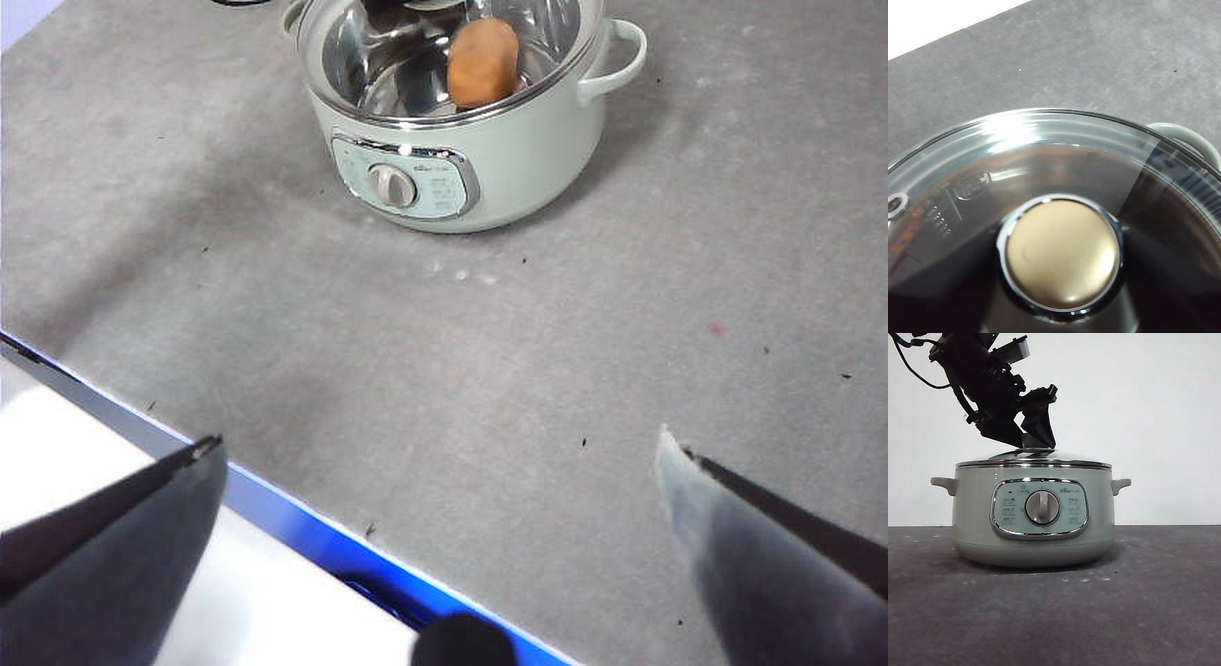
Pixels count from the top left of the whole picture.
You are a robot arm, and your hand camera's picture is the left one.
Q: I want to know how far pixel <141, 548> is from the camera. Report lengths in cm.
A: About 9.6 centimetres
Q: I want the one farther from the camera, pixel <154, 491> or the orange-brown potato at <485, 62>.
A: The orange-brown potato at <485, 62>
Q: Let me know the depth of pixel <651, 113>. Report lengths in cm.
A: About 58.2 centimetres
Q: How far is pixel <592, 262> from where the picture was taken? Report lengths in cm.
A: About 51.3 centimetres
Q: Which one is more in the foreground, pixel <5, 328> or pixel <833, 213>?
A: Pixel <833, 213>
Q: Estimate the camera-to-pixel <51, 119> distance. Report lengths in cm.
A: About 71.9 centimetres
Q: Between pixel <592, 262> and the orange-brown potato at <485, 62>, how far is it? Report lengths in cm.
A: About 18.3 centimetres
